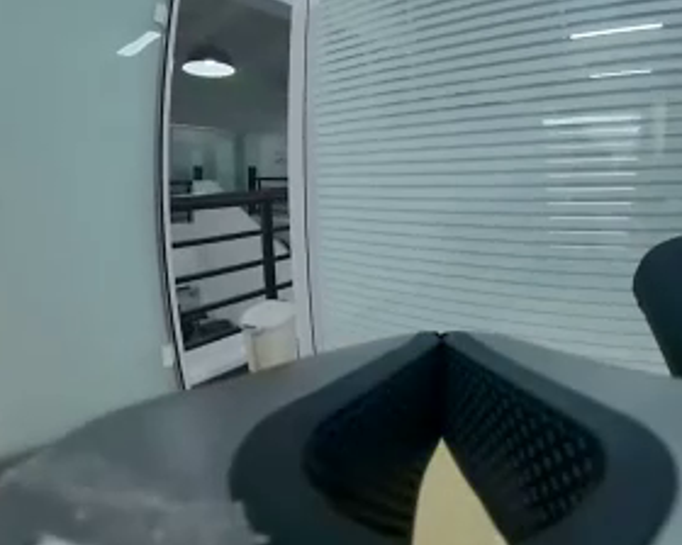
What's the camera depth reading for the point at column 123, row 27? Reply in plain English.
In camera coordinates, the point at column 123, row 27 has a depth of 46.0 inches.
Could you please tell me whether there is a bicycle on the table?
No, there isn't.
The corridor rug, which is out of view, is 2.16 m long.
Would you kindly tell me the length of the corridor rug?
2.16 m
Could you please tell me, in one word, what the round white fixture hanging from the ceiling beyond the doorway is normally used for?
Lighting
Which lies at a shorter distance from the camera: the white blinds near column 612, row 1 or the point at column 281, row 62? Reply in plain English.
Of the white blinds near column 612, row 1 and the point at column 281, row 62, nearest the camera position is the white blinds near column 612, row 1.
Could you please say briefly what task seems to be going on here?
Possibly handling a black object on a table
